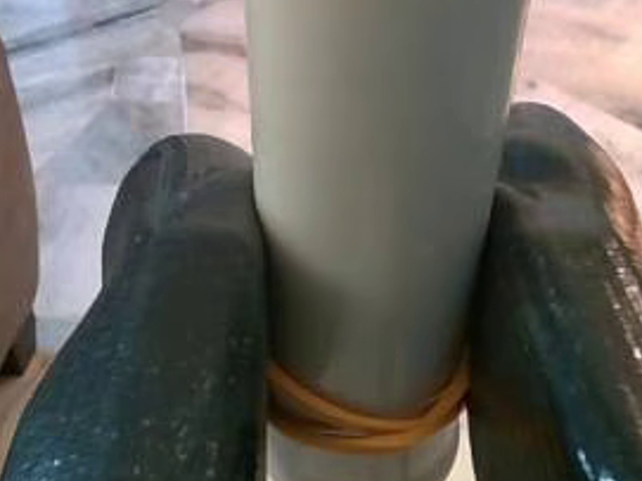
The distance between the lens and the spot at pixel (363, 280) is 3 in.
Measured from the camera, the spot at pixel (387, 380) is 3 in away.
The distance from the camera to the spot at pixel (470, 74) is 3 in.
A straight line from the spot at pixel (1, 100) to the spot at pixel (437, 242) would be 38 in long.
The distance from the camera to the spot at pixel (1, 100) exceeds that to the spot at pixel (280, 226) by 35 in.
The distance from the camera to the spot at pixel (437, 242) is 3 in.
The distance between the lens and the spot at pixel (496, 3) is 3 in.
